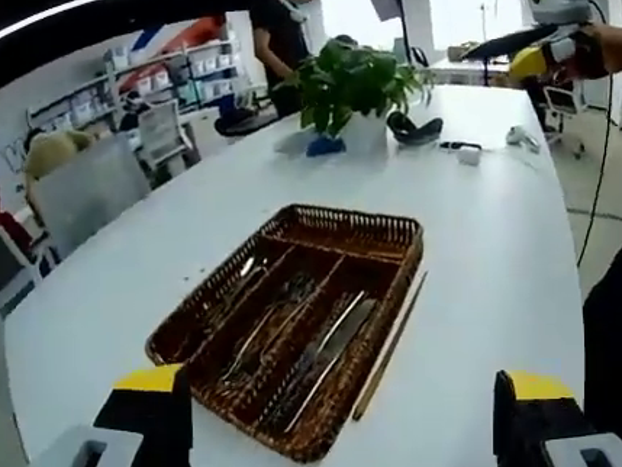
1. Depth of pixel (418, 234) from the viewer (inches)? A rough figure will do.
16
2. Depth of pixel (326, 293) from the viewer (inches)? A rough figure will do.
15
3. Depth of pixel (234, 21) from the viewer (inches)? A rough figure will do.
178
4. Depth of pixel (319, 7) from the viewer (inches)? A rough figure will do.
176
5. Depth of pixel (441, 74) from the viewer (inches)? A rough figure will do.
110
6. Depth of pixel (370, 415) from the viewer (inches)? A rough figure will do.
10
